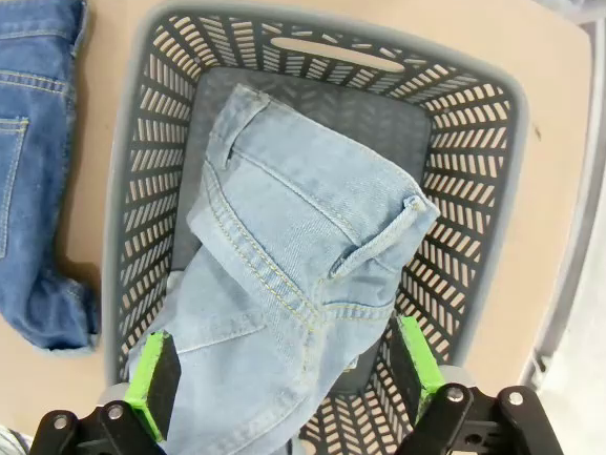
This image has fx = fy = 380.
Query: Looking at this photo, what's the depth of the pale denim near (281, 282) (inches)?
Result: The distance between the lens and the pale denim near (281, 282) is 6.8 in.
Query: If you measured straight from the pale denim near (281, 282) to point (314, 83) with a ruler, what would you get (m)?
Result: The distance from the pale denim near (281, 282) to point (314, 83) is 0.187 m.
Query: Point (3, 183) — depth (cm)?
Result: Measured from the camera, point (3, 183) is 24.0 cm away.
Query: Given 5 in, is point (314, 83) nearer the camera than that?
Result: Nope
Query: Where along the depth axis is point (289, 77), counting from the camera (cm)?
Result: In this image, the depth of point (289, 77) is roughly 29.3 cm.
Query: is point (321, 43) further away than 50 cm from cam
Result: Nope
